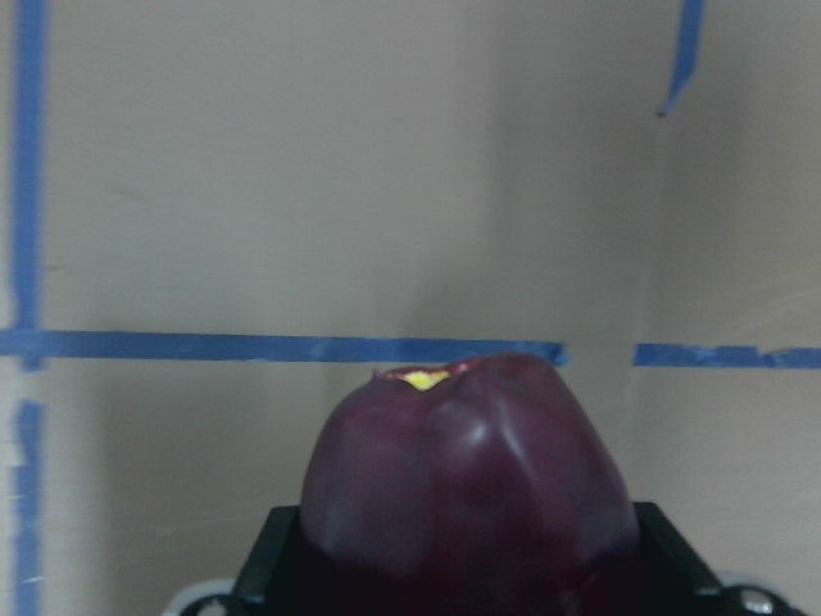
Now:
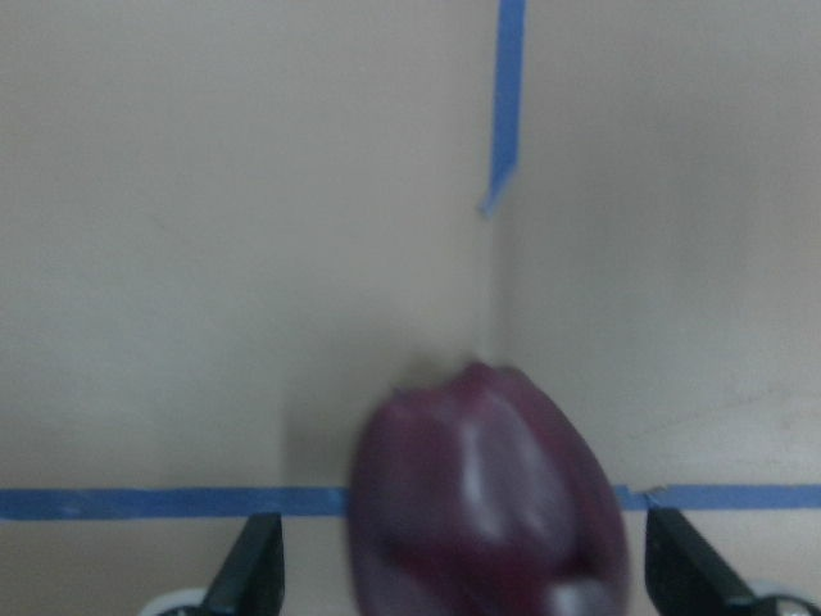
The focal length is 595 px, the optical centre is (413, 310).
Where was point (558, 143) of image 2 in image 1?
out of view
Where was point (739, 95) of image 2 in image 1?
out of view
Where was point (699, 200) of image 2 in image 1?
out of view
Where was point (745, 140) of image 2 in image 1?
out of view
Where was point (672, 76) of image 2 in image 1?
out of view
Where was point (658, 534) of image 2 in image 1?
on the gripper
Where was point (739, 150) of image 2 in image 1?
out of view
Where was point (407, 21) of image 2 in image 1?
out of view
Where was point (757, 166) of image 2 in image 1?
out of view
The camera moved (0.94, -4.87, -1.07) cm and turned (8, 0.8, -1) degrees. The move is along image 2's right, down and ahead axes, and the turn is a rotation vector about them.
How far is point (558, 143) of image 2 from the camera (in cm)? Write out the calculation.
Same point in image 1: out of view, so can't triangulate
Depth ≈ 24.6 cm
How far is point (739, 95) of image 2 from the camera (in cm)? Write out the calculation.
Same point in image 1: out of view, so can't triangulate
Depth ≈ 25.8 cm
